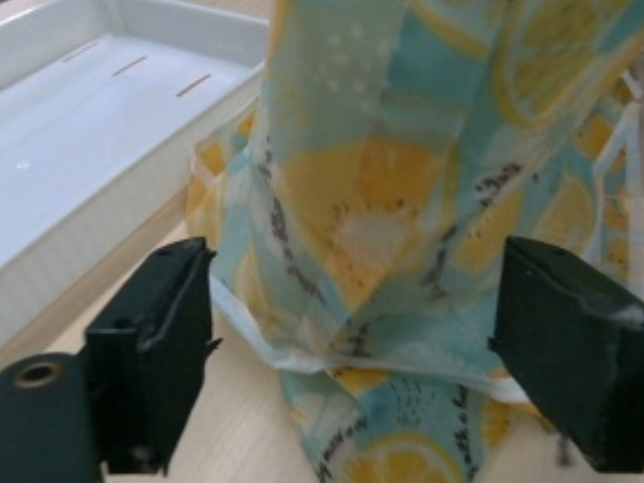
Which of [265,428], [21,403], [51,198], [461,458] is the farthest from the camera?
[51,198]

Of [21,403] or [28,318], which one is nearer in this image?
[21,403]

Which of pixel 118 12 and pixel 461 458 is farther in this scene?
pixel 118 12

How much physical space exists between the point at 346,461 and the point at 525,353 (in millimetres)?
79

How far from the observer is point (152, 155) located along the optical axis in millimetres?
234

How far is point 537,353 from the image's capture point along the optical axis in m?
0.086

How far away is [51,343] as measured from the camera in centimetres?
20.4

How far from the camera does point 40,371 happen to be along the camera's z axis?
0.069 metres

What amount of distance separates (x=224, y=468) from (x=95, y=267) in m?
0.113

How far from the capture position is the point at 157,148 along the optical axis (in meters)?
0.234

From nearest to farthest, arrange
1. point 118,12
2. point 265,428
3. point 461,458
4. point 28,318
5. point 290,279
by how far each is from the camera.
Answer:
point 290,279 < point 461,458 < point 265,428 < point 28,318 < point 118,12

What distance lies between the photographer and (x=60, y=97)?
336 millimetres

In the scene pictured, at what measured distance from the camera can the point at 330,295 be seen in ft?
0.397

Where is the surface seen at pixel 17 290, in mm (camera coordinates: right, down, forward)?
(-121, 20, 196)

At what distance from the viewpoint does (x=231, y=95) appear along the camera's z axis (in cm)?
26.7

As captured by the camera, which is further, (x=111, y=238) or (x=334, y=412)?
(x=111, y=238)

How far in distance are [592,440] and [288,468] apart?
11.8cm

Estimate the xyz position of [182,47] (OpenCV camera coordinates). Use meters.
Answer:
(-0.105, -0.146, 0.371)

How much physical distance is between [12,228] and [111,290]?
0.075 meters

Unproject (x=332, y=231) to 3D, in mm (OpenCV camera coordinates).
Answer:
(2, -2, 108)

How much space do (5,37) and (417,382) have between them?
0.360 metres

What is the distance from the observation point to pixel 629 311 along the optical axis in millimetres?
72

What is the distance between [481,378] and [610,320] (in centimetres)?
8.8
